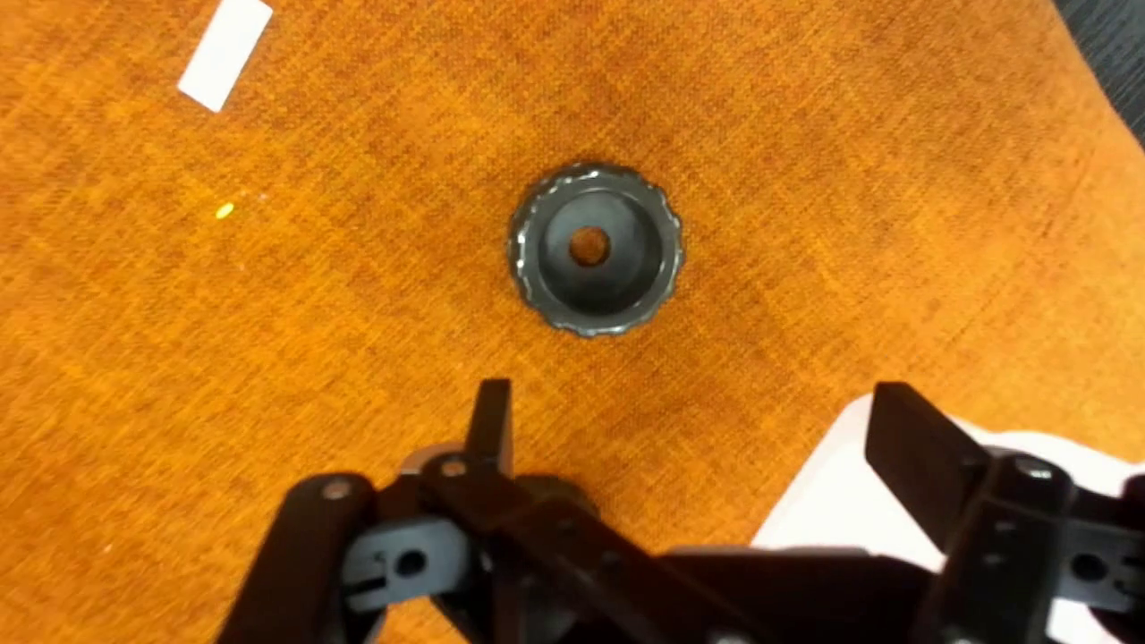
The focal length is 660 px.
4 centimeters: is the black disc wider than that?
Answer:
yes
Estimate how far the black disc at pixel (528, 254) lies from the small white strip at pixel (223, 53) in the physical scene. Tell me briefly.
Answer:
11.7 centimeters or so.
Quick one: depth of the small white strip? Tell me briefly.
Answer:
Close to 21.1 centimeters.
How far off is the black disc from whoever took this picture? Tell me briefly.
Answer:
Estimated at 23.2 centimeters.
